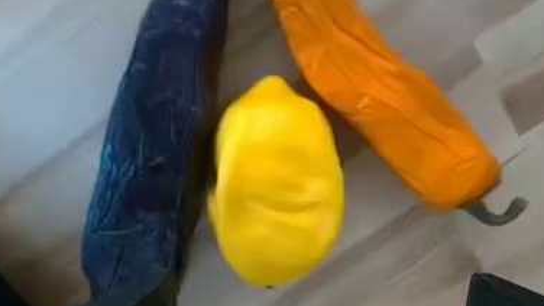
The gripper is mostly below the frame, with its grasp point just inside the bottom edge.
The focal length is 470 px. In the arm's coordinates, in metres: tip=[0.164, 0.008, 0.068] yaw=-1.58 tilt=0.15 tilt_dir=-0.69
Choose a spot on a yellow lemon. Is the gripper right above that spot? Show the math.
Yellow lemon: pixel (275, 199)
Spot straight below the gripper: (309, 242)
Error right in the image ≈ -0.010 m
Error up in the image ≈ 0.014 m
Image right, in the arm's axes = (cos(yaw), sin(yaw)) = (cos(-1.58), sin(-1.58)) = (-0.009, -1.000)
Image up, in the arm's axes = (-sin(yaw), cos(yaw)) = (1.000, -0.009)
Move = error right · image right + error up · image up = -0.010 · (-0.009, -1.000) + 0.014 · (1.000, -0.009) = (0.014, 0.010) m
Target = tip + move = (0.164, 0.008) + (0.014, 0.010) = (0.178, 0.018) m
Distance to move = √(0.014² + 0.010²) = 0.017 m
Lined up (within 0.02 m)? 0.017 < 0.02, so yes
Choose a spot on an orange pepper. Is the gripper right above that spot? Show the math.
Orange pepper: pixel (381, 86)
Spot straight below the gripper: (309, 242)
Error right in the image ≈ 0.027 m
Error up in the image ≈ 0.049 m
Image right, in the arm's axes = (cos(yaw), sin(yaw)) = (cos(-1.58), sin(-1.58)) = (-0.009, -1.000)
Image up, in the arm's axes = (-sin(yaw), cos(yaw)) = (1.000, -0.009)
Move = error right · image right + error up · image up = 0.027 · (-0.009, -1.000) + 0.049 · (1.000, -0.009) = (0.049, -0.027) m
Target = tip + move = (0.164, 0.008) + (0.049, -0.027) = (0.213, -0.019) m
Distance to move = √(0.049² + (-0.027)²) = 0.056 m
Lined up (within 0.02 m)? 0.056 ≥ 0.02, so no
